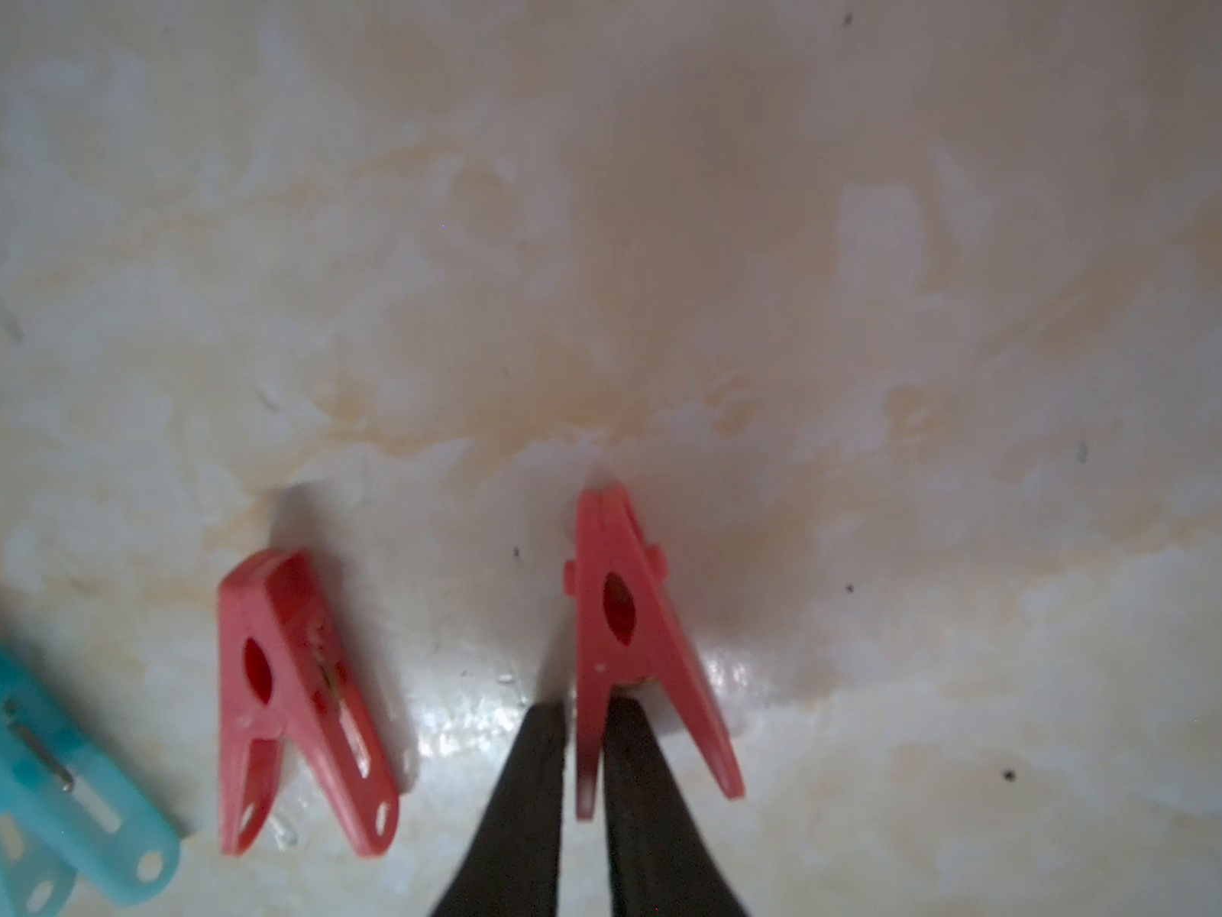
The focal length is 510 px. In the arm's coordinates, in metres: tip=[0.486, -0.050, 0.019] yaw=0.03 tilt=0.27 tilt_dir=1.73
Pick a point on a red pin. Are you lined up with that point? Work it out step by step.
Red pin: at (620, 604)
Going straight down, the gripper lands at: (578, 746)
Error right in the image: about 0.007 m
Error up in the image: about 0.031 m
Image right, in the arm's axes = (cos(yaw), sin(yaw)) = (cos(0.03), sin(0.03)) = (1.000, 0.030)
Image up, in the arm's axes = (-sin(yaw), cos(yaw)) = (-0.030, 1.000)
Move = error right * image right + error up * image up = 0.007 * (1.000, 0.030) + 0.031 * (-0.030, 1.000) = (0.006, 0.031) m
Goal = tip + move = (0.486, -0.050) + (0.006, 0.031) = (0.492, -0.019) m
Length of the move = sqrt(0.006^2 + 0.031^2) = 0.032 m
Lined up (within 0.02 m)? 0.032 >= 0.02, so no
